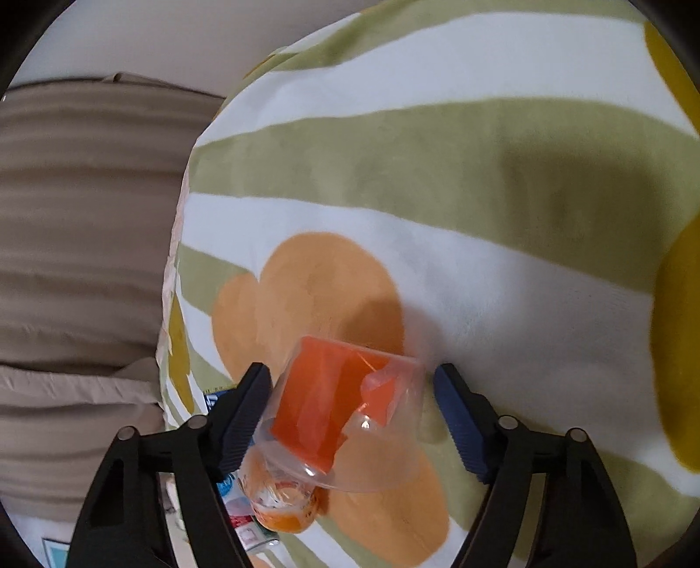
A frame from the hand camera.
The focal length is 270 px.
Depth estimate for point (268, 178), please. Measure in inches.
7.2
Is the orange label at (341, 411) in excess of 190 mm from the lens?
No
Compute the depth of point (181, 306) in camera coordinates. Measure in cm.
34.2
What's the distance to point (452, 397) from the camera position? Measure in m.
0.090
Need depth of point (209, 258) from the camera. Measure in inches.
10.1
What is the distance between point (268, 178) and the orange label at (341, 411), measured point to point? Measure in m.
0.172
